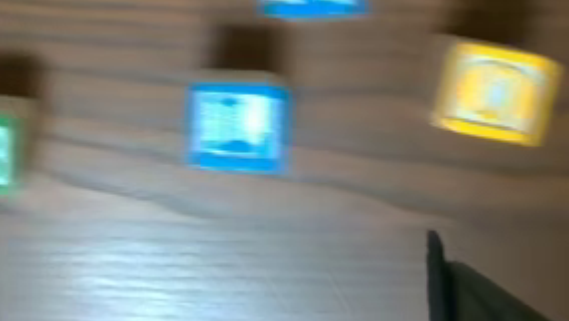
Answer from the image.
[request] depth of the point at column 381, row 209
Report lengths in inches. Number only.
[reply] 10.6
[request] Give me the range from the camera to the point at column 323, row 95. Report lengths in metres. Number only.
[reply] 0.255
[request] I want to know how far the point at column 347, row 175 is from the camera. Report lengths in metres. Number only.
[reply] 0.265
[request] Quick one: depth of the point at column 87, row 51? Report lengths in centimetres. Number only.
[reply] 24.4
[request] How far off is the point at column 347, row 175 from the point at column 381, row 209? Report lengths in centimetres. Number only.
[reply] 2.0
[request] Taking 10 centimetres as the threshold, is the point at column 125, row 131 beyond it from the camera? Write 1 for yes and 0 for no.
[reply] 1
